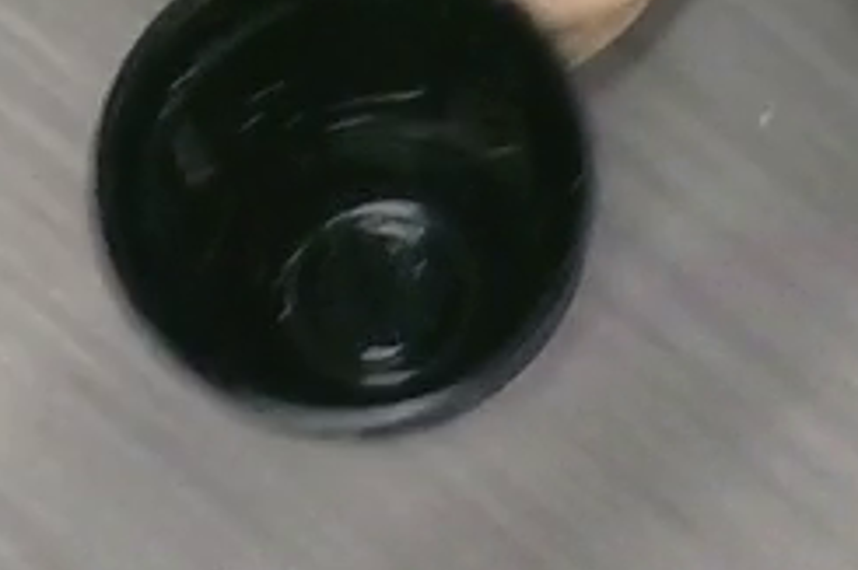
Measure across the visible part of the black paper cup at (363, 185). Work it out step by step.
Physical size ~ 8.6 cm
Endpoints: (96, 185), (590, 185)
Size in the image = 590 - 96 = 494 px
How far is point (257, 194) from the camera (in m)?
0.300
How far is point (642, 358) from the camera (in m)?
0.344
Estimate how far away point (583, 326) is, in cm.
34.6
